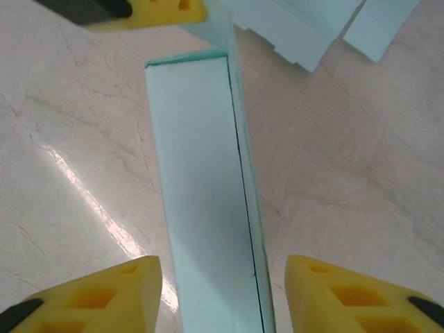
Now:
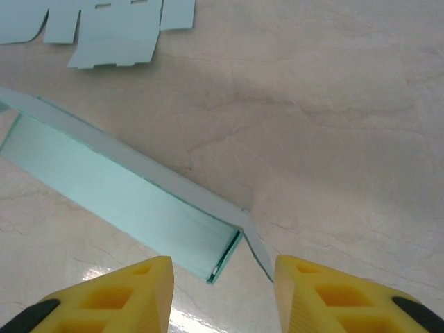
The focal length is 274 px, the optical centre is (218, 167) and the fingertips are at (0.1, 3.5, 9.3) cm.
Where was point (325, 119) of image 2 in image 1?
[424, 247]
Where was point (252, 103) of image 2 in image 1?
[376, 188]
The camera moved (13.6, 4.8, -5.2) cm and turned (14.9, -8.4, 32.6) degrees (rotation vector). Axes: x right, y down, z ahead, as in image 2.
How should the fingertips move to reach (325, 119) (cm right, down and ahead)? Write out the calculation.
Same point in image 1: (424, 247)
Lens distortion: small
With the camera's turn undone = (424, 247) rotated by (-14.9, 8.4, -32.6) degrees = (545, 176)
Shift in x = 545 - 325 = 220 px
Pixels from centre = 545 - 218 = 327 px
Depth = (focal length × move right - pixels from centre × move ahead) / shift = (274 × 13.6 - 327 × (-5.2)) / 220 = (3726.4 - (-1700.4)) / 220 = 5426.8 / 220 = 24.7 cm
Right of the camera = (x - centre x) × depth / focal length = (325 - 218) × 24.7 / 274 = 9.6 cm
Down from the camera = (y - centre y) × depth / focal length = (119 - 167) × 24.7 / 274 = -4.3 cm
Offset = (right, down, depth) - fingertips = (9.6, -4.3, 24.7) - (0.1, 3.5, 9.3) = (9.5, -7.8, 15.4) cm
Would the fingertips close on that exact spot? no
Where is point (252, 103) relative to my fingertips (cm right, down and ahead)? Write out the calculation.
Same point in image 1: (376, 188)
Lens distortion: small
With the camera's turn undone = (376, 188) rotated by (-14.9, 8.4, -32.6) degrees = (440, 151)
Shift in x = 440 - 252 = 188 px
Pixels from centre = 440 - 218 = 222 px
Depth = (focal length × move right - pixels from centre × move ahead) / shift = (274 × 13.6 - 222 × (-5.2)) / 188 = (3726.4 - (-1154.4)) / 188 = 4880.8 / 188 = 26.0 cm
Right of the camera = (x - centre x) × depth / focal length = (252 - 218) × 26.0 / 274 = 3.2 cm
Down from the camera = (y - centre y) × depth / focal length = (103 - 167) × 26.0 / 274 = -6.1 cm
Offset = (right, down, depth) - fingertips = (3.2, -6.1, 26.0) - (0.1, 3.5, 9.3) = (3.1, -9.6, 16.7) cm
Would the fingertips close on that exact spot? no
